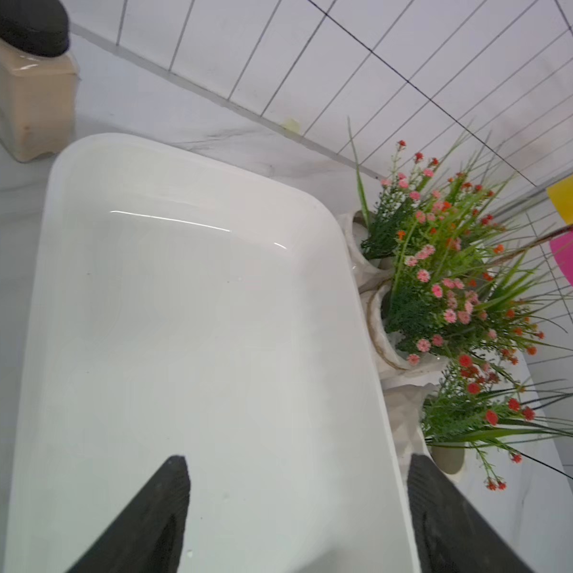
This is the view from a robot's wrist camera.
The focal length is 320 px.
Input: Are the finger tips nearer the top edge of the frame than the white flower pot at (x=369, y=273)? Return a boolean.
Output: False
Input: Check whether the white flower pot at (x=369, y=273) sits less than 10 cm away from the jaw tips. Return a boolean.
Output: False
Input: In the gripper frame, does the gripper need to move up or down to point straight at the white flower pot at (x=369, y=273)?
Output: Down
